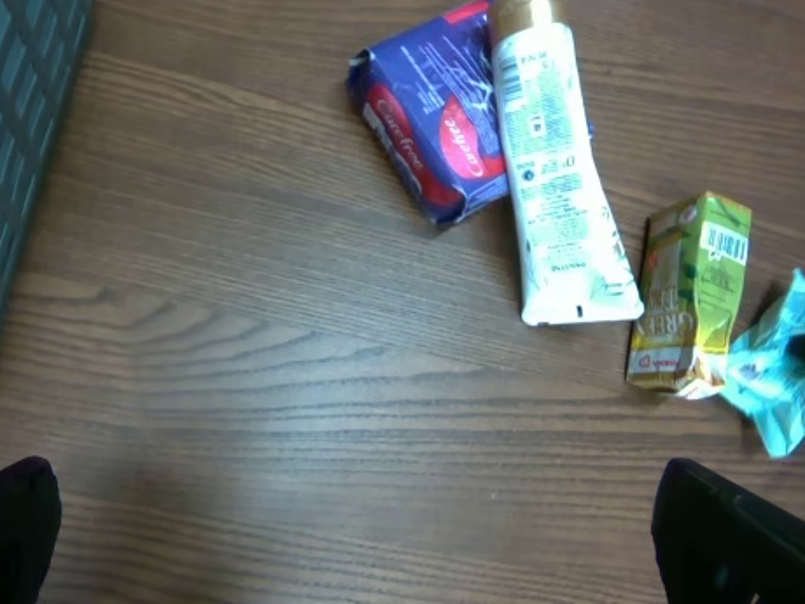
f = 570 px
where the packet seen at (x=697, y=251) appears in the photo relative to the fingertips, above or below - above
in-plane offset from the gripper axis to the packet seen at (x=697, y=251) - right: 23.3 cm and down: 7.0 cm
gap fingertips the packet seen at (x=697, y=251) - 37.0 cm
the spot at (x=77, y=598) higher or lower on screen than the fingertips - lower
